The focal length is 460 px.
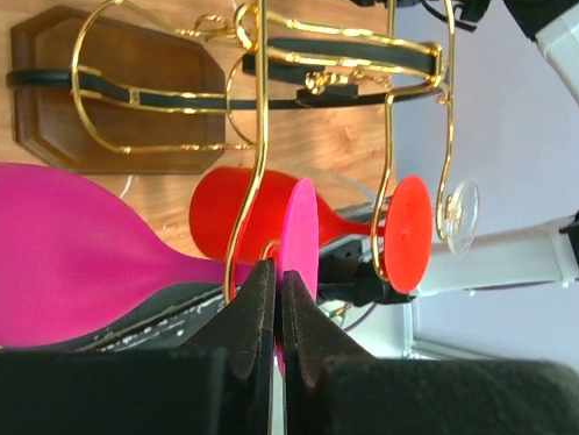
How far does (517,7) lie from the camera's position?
1.369 feet

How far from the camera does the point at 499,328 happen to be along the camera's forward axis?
2.816ft

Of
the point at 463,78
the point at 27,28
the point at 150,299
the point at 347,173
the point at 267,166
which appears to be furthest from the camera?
the point at 463,78

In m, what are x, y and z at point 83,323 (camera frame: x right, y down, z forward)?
(-0.080, 0.041, 0.174)

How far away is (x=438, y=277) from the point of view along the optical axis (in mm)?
549

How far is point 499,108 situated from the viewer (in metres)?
0.78

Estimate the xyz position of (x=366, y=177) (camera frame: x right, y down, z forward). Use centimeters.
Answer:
(13.1, -6.8, 77.7)

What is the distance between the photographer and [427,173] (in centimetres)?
87.8

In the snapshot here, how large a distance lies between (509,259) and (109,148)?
1.381ft

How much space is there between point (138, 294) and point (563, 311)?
817 mm

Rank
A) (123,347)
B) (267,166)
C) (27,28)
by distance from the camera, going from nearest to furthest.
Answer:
(27,28)
(123,347)
(267,166)

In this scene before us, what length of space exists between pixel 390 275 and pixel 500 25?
0.65m

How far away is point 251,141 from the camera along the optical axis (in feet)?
1.81

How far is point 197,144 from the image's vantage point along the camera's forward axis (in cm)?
48.9

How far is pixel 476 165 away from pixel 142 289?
0.76 metres

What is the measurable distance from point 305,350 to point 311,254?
100mm

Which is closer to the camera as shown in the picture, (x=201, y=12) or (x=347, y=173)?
(x=201, y=12)

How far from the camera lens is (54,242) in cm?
16.4

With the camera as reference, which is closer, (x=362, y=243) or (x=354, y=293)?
(x=354, y=293)

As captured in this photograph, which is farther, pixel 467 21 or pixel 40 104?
pixel 467 21

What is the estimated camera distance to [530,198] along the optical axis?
2.544ft

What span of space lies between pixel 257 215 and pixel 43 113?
192 mm

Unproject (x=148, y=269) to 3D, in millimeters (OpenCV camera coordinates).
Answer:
(-55, 20, 175)
